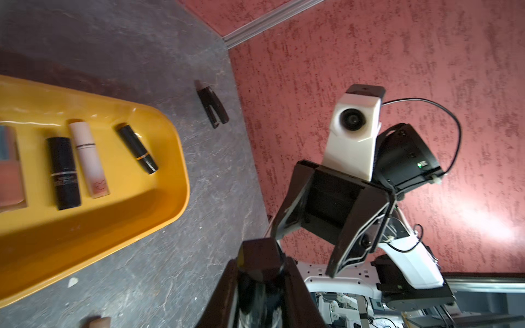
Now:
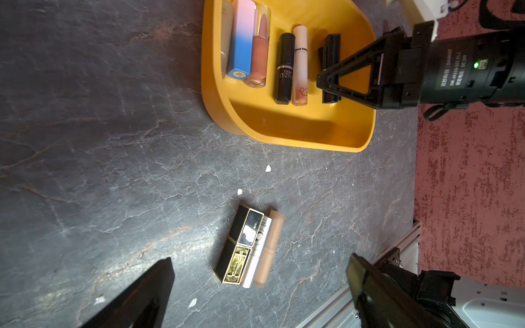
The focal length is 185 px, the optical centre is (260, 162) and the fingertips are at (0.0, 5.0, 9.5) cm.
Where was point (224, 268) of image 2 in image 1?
out of view
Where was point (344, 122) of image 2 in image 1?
[167, 185]
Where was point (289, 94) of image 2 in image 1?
[77, 199]
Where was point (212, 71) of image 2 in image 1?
out of view
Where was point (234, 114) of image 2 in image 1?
out of view
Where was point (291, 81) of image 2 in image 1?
[76, 184]
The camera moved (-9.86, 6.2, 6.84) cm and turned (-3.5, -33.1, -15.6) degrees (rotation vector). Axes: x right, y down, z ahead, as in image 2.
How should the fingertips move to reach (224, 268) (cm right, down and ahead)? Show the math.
Same point in image 1: out of view, so can't triangulate
Estimated depth: about 19.1 cm
Right of the camera: about -3.7 cm
Down from the camera: about 10.3 cm
Offset = (right, down, depth) - fingertips = (-3.7, 10.3, 19.1) - (0.0, 5.0, 9.5) = (-3.7, 5.3, 9.6) cm
Between the fingers? no
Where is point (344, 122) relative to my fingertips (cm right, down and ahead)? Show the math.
Same point in image 1: (167, 185)
Lens distortion: small
Corrected for the turn = (167, 185) rotated by (3.5, 33.1, 15.6) degrees = (279, 162)
Disparity in x = 279 - 344 = -65 px
Pixels from centre = 279 - 260 = 19 px
Depth = (focal length * move right - pixels from centre * move ahead) / disparity = (185 * (-9.86) - 19 * 6.84) / (-65) = (-1824.1 - 129.96) / (-65) = -1954.06 / (-65) = 30.1 cm
Right of the camera: about 13.6 cm
Down from the camera: about -6.1 cm
Offset = (right, down, depth) - fingertips = (13.6, -6.1, 30.1) - (0.0, 5.0, 9.5) = (13.6, -11.1, 20.6) cm
Between the fingers? no
